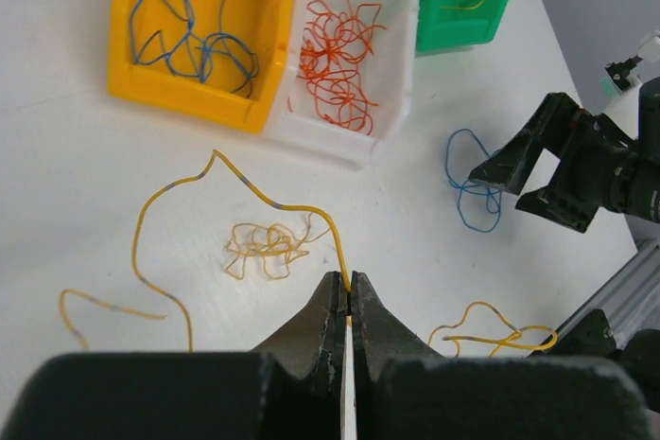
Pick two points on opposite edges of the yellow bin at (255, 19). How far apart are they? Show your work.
Actual size ≈ 12.2 cm
Edges: (108, 57), (284, 67)
Size in the image = √((284 − 108)² + (67 − 57)²) = 176 px
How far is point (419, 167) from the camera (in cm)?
45.6
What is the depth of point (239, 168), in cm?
36.4
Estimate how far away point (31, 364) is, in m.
0.281
